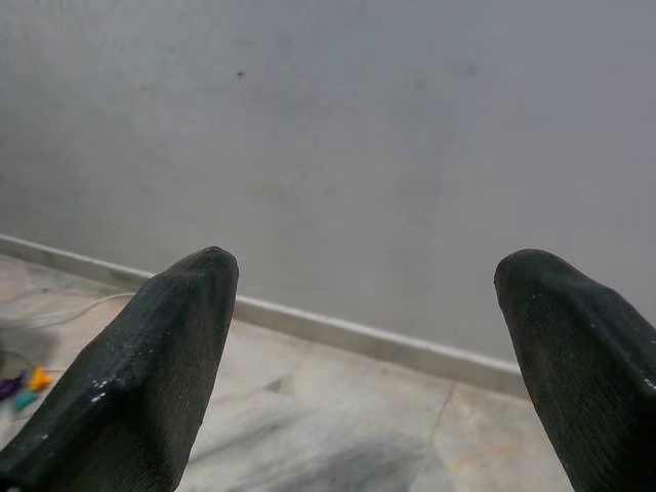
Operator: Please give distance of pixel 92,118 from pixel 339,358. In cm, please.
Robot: 80.2 cm
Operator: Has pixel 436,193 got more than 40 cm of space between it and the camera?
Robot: Yes
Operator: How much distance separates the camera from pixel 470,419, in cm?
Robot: 86.7 cm
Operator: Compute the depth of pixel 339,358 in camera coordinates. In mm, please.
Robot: 1009 mm
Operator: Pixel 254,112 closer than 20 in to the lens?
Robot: No
